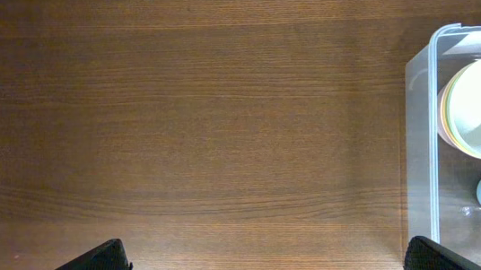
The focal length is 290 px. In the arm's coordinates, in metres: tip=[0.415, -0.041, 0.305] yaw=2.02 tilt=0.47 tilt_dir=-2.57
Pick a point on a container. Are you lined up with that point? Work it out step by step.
Container: at (447, 216)
Where the gripper would land: (283, 177)
Gap right in the image ≈ 0.226 m
Gap up in the image ≈ -0.050 m
Image right, in the arm's axes = (cos(yaw), sin(yaw)) = (cos(2.02), sin(2.02)) = (-0.434, 0.901)
Image up, in the arm's axes = (-sin(yaw), cos(yaw)) = (-0.901, -0.434)
Move = gap right × image right + gap up × image up = 0.226 × (-0.434, 0.901) + (-0.050) × (-0.901, -0.434) = (-0.053, 0.225) m
Target = tip + move = (0.415, -0.041) + (-0.053, 0.225) = (0.362, 0.184) m
Distance to move = √((-0.053)² + 0.225²) = 0.231 m
Lined up (within 0.02 m)? 0.231 ≥ 0.02, so no
